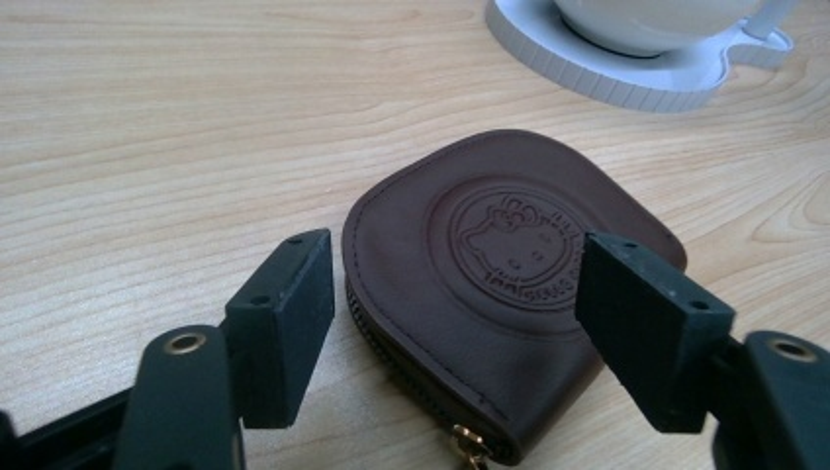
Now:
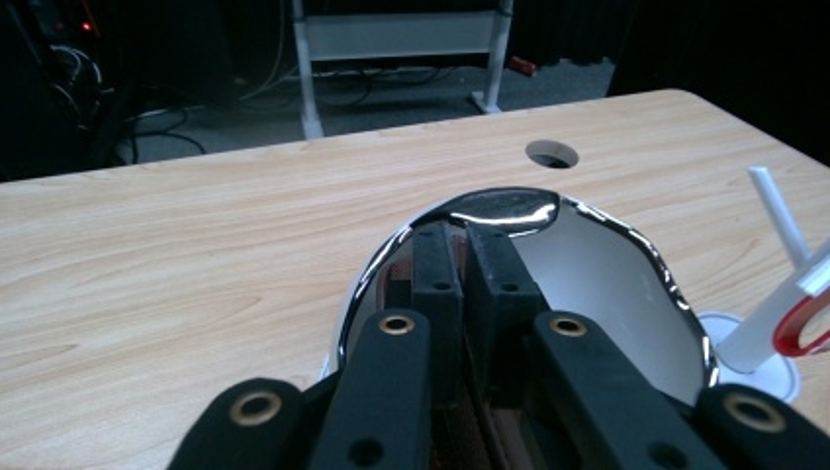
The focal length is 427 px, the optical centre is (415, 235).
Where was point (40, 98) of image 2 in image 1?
out of view
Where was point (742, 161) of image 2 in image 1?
out of view
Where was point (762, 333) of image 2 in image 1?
out of view
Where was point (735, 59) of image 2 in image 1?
out of view
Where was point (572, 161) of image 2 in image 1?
out of view
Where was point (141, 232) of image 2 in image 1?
out of view
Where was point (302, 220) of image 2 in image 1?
out of view
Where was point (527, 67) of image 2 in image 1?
out of view
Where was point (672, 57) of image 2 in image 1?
out of view
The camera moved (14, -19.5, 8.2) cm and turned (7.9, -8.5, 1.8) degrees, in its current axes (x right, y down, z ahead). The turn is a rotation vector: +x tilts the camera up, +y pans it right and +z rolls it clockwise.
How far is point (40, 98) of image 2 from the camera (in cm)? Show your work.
Same point in image 1: out of view, so can't triangulate
Depth ≈ 107.5 cm
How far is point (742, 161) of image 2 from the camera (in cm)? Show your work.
Same point in image 1: out of view, so can't triangulate
Depth ≈ 41.3 cm
